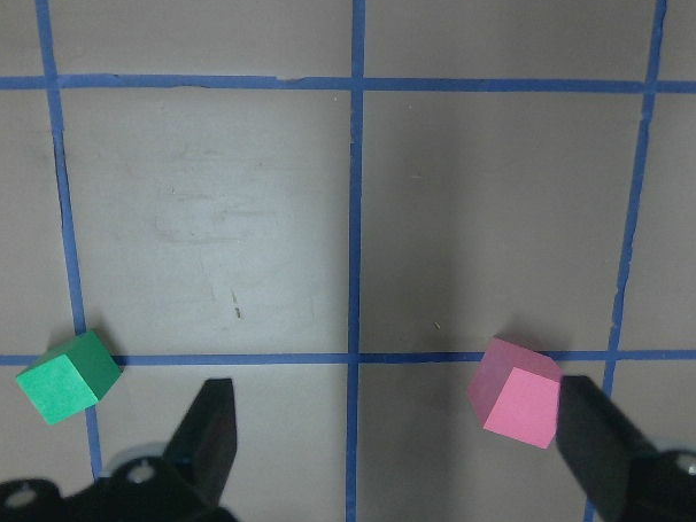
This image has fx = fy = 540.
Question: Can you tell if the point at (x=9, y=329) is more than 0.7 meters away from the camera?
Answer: No

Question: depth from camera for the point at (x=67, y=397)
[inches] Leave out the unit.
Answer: 17.1

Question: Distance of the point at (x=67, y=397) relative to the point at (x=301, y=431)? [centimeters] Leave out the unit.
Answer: 20.0

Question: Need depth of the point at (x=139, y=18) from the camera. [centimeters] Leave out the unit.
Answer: 40.8

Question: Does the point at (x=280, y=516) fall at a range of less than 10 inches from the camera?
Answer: No

